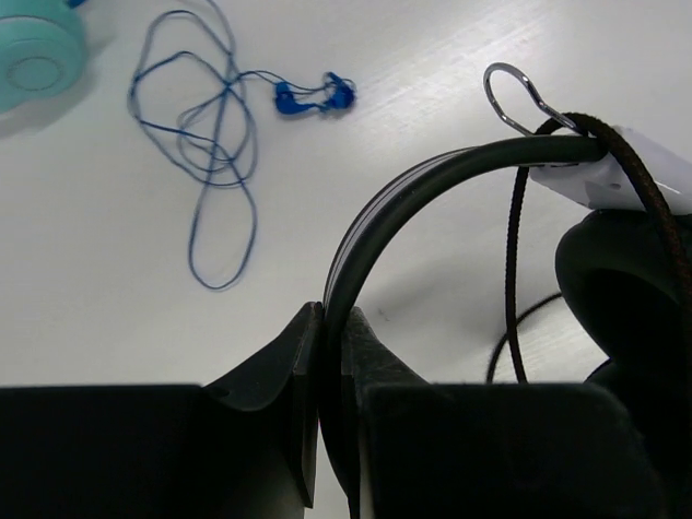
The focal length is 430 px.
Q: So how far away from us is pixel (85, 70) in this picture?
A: ~13.1 inches
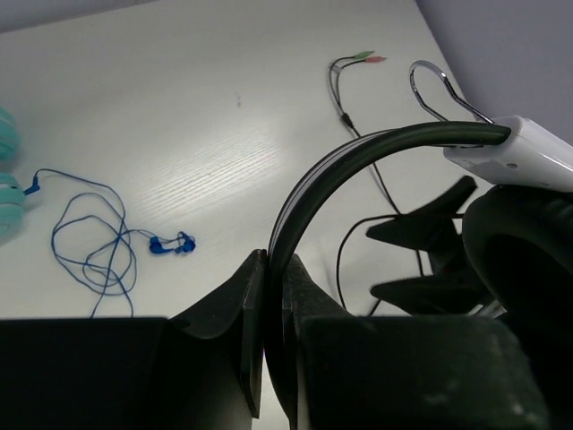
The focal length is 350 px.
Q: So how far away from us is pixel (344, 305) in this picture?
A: ~21.7 inches
